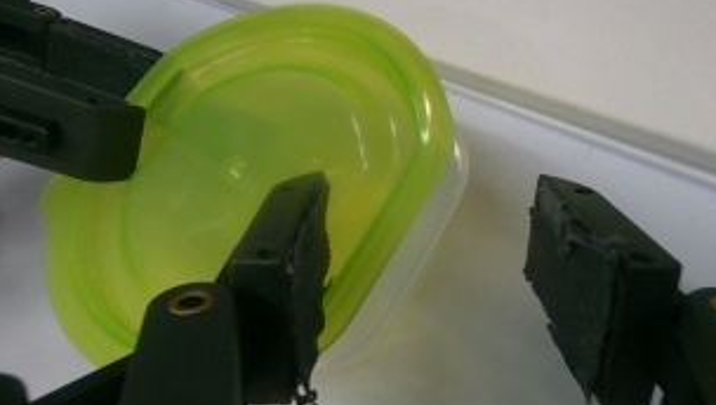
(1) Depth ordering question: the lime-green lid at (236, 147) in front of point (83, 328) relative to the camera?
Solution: Nope.
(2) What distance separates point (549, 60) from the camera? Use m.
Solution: 0.180
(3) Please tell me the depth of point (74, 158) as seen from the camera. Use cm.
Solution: 11.2
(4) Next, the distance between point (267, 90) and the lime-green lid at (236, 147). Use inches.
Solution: 0.7
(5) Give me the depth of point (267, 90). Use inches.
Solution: 5.6
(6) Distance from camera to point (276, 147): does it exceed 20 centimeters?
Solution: Nope.
